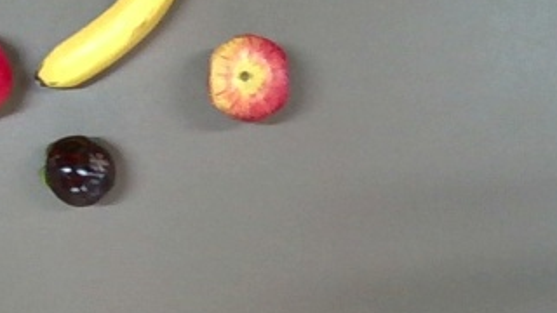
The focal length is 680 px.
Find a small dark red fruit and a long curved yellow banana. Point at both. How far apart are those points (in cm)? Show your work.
Small dark red fruit: pixel (79, 169), depth ≈ 55.9 cm
Long curved yellow banana: pixel (103, 42), depth ≈ 55.6 cm
Offset across the image ≈ 10.7 cm
Depth offset = 55.9 - 55.6 = 0.3 cm
Distance = sqrt(offset across the image^2 + depth offset^2) = sqrt(10.7^2 + 0.3^2) = 10.7 cm
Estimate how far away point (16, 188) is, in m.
0.61
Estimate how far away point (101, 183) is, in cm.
56.7
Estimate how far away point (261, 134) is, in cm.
60.1
